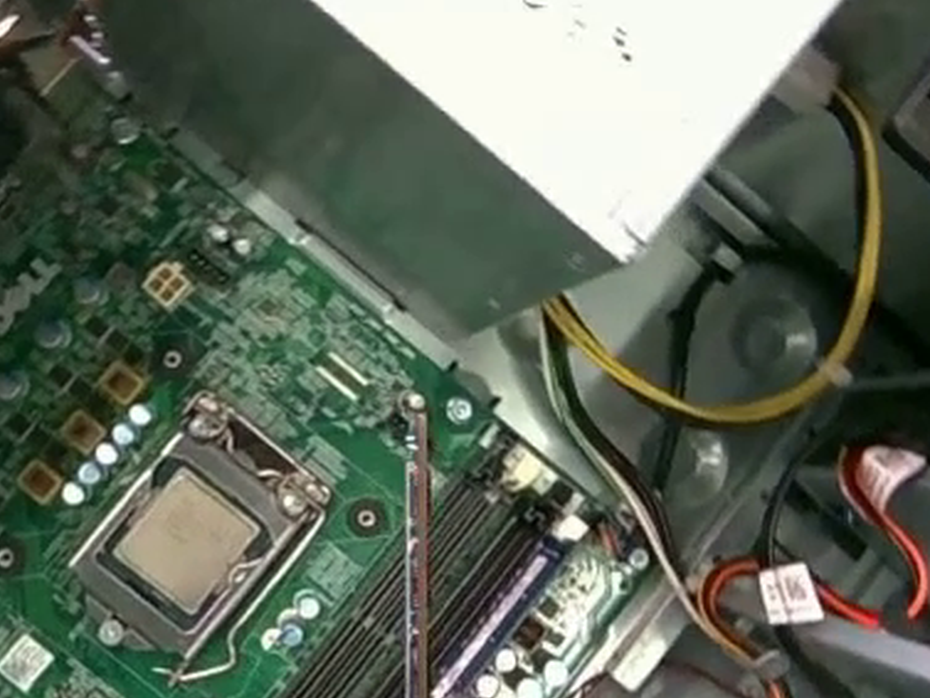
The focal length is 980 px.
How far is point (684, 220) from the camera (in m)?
0.32
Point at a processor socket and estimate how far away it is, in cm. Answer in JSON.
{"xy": [213, 521], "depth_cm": 28.3}
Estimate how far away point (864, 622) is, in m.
0.24
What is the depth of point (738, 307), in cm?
32.2
